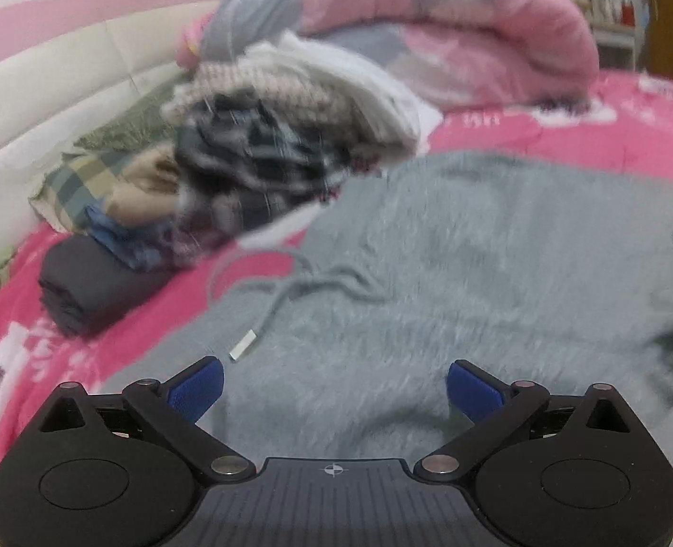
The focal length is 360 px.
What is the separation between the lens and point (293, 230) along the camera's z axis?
325mm

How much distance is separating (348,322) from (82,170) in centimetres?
59.7

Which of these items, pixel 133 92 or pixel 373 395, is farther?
pixel 133 92

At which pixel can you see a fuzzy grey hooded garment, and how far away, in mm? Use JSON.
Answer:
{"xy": [452, 269], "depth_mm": 218}

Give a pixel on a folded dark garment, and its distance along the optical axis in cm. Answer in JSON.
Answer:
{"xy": [87, 288], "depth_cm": 24.5}

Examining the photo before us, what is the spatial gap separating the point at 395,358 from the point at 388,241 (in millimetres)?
105

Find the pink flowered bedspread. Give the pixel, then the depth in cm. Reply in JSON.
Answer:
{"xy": [571, 123], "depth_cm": 41.1}

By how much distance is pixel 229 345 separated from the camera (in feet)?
0.623

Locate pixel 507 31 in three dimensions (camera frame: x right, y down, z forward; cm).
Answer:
(27.2, -38.6, 42.3)

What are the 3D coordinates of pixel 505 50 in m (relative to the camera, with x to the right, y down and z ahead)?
(0.272, -0.361, 0.448)

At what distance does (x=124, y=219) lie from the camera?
0.267m

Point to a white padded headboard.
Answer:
[25, 107]

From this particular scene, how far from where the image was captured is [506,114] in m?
0.465

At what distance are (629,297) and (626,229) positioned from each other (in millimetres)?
89

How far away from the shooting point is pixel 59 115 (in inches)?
21.07

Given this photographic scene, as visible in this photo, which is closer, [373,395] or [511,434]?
[511,434]

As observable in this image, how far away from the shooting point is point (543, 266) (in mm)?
200

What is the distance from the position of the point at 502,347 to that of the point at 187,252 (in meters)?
0.259

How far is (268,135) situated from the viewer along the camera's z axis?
347 mm

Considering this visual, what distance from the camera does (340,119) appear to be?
0.386 metres

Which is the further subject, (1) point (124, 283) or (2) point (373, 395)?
(1) point (124, 283)
